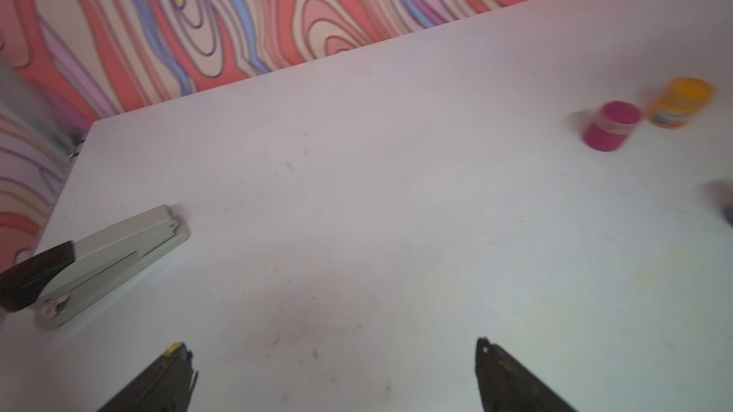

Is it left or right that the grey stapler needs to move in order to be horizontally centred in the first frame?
Right

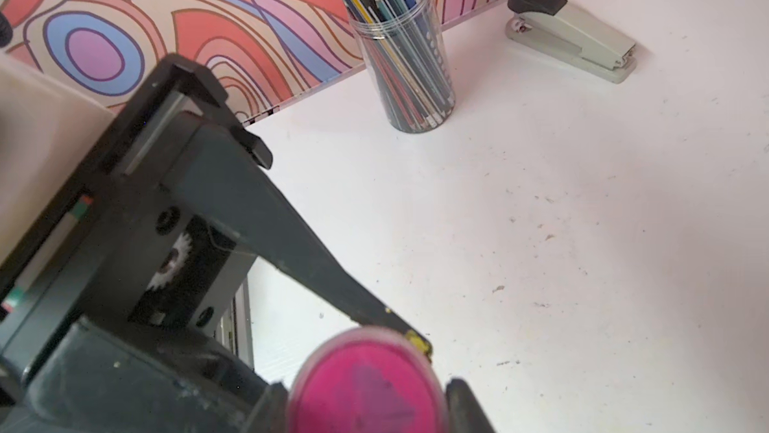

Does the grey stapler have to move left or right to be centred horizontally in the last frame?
Left

